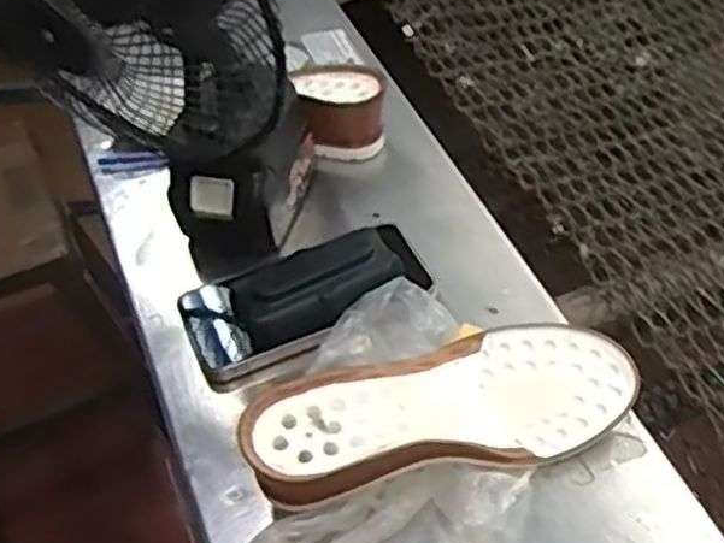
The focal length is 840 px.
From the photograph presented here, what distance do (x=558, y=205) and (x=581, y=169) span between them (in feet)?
0.178

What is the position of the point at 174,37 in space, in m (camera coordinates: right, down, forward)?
(-0.108, -0.138, 0.552)

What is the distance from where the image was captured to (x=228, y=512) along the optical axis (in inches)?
19.06

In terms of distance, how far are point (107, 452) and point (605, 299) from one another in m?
0.995

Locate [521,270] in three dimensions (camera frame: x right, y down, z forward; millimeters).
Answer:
(117, 0, 603)

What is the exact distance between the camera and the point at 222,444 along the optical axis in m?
0.533

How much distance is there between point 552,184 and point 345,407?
32.2cm

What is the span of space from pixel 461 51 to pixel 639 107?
0.184 meters

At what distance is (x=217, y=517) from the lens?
48.2 centimetres

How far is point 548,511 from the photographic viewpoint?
1.513ft

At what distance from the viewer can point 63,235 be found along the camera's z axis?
1.100m

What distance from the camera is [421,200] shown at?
664 mm

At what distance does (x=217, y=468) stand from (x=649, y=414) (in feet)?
1.329

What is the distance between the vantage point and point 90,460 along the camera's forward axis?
1.385m

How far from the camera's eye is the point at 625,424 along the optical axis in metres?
0.493

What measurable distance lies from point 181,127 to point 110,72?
0.208 feet

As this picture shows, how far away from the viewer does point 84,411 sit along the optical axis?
1.401 meters

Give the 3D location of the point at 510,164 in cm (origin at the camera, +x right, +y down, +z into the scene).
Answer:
(12.8, -8.8, 71.1)
